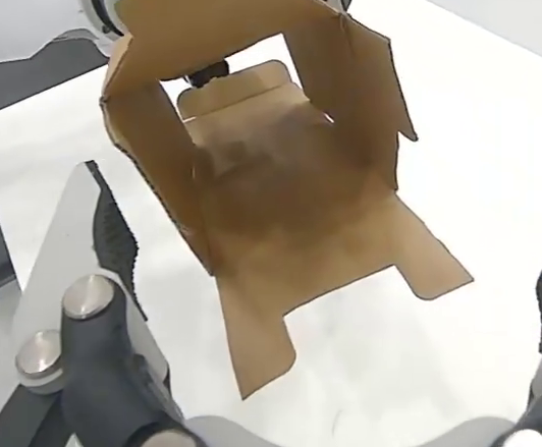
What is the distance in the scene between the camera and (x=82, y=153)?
0.559 meters

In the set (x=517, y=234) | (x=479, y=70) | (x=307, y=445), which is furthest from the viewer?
(x=479, y=70)

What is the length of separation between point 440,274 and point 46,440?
13.97 inches

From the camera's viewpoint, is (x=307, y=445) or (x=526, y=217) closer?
(x=307, y=445)

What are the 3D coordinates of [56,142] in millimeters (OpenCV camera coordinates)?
(-233, -86, 577)

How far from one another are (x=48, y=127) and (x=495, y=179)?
0.489 meters

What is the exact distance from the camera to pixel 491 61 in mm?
543

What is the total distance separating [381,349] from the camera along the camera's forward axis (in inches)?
15.05

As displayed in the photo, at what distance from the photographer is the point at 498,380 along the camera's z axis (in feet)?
1.151

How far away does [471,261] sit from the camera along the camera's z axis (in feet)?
1.330

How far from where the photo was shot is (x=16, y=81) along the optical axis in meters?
0.951

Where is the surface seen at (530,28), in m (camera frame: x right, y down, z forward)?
(0.945, -0.686, 1.606)

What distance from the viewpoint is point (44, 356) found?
91mm

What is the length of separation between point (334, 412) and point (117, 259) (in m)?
0.294

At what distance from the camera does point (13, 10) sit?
0.365 meters

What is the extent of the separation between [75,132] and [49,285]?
1.721ft

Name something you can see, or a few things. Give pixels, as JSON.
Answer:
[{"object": "carton", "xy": [263, 156]}]

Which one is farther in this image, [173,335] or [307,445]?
[173,335]
